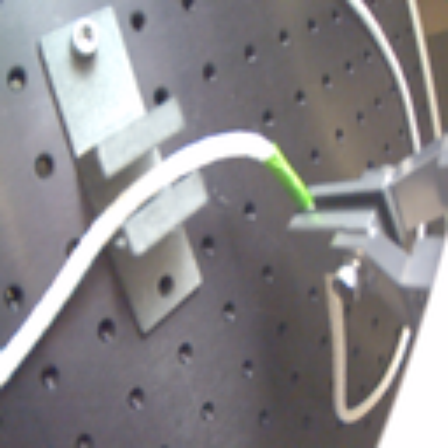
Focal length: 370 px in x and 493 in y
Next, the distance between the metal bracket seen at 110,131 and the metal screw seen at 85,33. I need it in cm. 2.8
